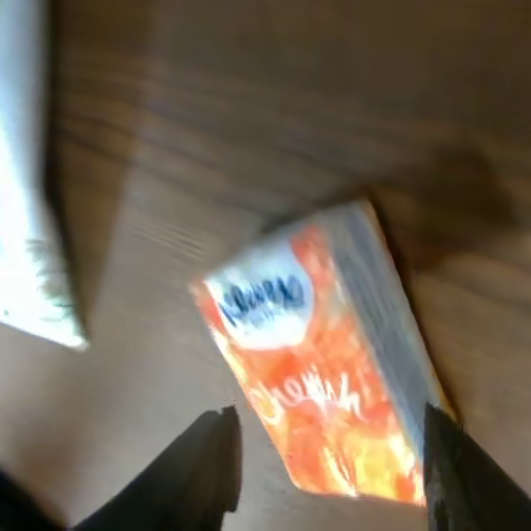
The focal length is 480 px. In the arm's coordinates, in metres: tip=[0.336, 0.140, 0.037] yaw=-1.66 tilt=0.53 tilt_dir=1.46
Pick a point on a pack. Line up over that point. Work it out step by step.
Pack: at (322, 370)
Spot straight below the gripper: (376, 365)
Error right in the image ≈ -0.014 m
Error up in the image ≈ -0.006 m
Image right, in the arm's axes = (cos(yaw), sin(yaw)) = (cos(-1.66), sin(-1.66)) = (-0.089, -0.996)
Image up, in the arm's axes = (-sin(yaw), cos(yaw)) = (0.996, -0.089)
Move = error right * image right + error up * image up = -0.014 * (-0.089, -0.996) + (-0.006) * (0.996, -0.089) = (-0.005, 0.014) m
Target = tip + move = (0.336, 0.140) + (-0.005, 0.014) = (0.331, 0.154) m
Length of the move = sqrt((-0.005)^2 + 0.014^2) = 0.015 m
Lined up already (within 0.02 m)? 0.015 < 0.02, so yes
